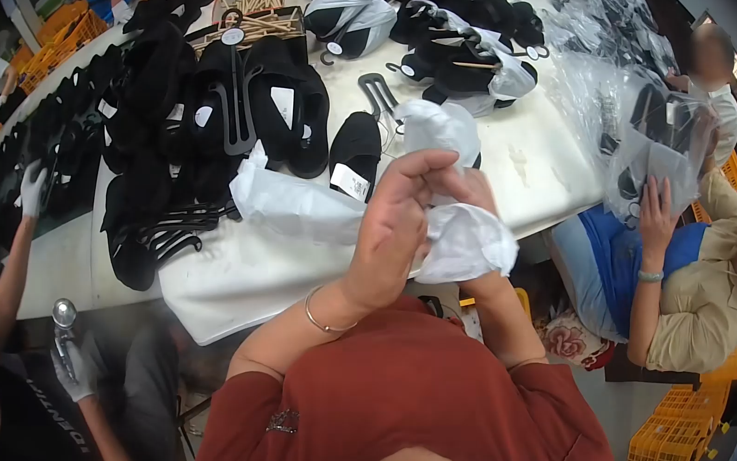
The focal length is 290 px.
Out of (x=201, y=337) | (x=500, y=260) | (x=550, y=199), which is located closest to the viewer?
(x=500, y=260)

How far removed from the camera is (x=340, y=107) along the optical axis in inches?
22.80

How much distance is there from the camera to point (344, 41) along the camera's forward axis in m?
0.59

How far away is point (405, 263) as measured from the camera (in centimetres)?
19.0

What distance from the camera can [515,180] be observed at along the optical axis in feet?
1.90

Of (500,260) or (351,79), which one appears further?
(351,79)

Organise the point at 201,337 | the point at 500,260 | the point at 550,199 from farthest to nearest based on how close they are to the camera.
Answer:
the point at 550,199 > the point at 201,337 > the point at 500,260

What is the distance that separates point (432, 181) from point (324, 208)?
125 millimetres

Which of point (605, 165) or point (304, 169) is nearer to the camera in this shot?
point (304, 169)

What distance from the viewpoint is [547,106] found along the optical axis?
684mm

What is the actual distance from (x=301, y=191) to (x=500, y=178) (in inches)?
18.00

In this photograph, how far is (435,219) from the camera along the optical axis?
0.711ft

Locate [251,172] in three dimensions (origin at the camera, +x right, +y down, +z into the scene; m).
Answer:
(-0.163, -0.080, 0.366)

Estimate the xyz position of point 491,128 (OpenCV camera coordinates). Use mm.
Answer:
(297, -246, 612)

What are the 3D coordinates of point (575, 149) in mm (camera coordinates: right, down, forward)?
(598, -231, 639)

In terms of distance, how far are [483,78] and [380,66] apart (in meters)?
0.25

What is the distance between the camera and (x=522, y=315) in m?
0.30

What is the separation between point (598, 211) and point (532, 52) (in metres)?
0.49

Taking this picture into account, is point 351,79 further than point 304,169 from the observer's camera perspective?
Yes

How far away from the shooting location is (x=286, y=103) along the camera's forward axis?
0.43 metres

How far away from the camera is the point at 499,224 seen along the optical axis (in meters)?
0.20

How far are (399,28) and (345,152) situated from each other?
0.45m

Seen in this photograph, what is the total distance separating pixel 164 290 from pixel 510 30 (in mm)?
1253
